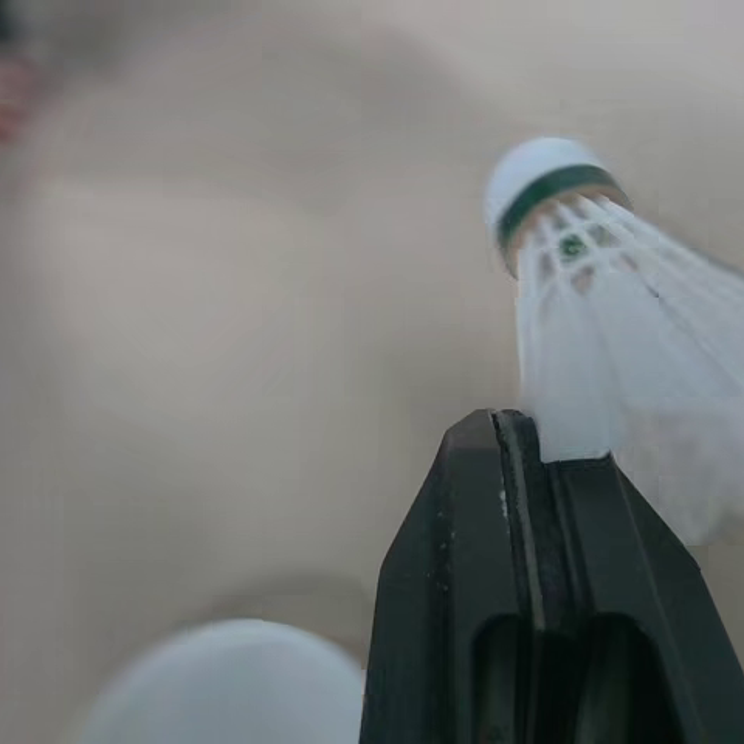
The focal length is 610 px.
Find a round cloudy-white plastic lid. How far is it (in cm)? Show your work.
Pixel: (541, 155)
Edges: (485, 199), (581, 144)
Size in pixels = √((581 - 485)² + (199 - 144)²) = 111 px
Physical size ≈ 2.1 cm
Distance from the camera = focal length × physical size / size in pixels = 610 × 2.1 / 111 = 11.5 cm
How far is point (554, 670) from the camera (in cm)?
5.8
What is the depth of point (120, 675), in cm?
10.4
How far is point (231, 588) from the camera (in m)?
0.109
